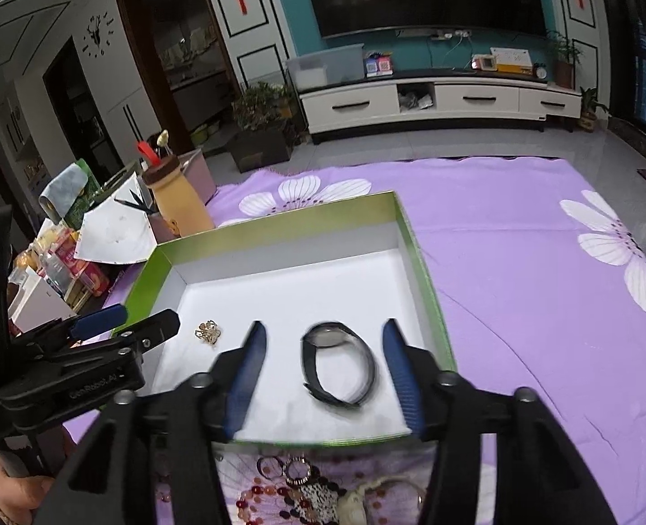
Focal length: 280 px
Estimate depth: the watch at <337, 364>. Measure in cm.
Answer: 21.5 centimetres.
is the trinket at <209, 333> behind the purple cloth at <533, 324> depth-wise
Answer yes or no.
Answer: Yes.
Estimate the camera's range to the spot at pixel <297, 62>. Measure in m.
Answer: 1.354 metres.
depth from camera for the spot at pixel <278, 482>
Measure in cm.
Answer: 15.3 centimetres.
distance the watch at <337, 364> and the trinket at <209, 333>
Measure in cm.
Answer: 13.0 centimetres.
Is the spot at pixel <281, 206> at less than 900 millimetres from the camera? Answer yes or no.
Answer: Yes.
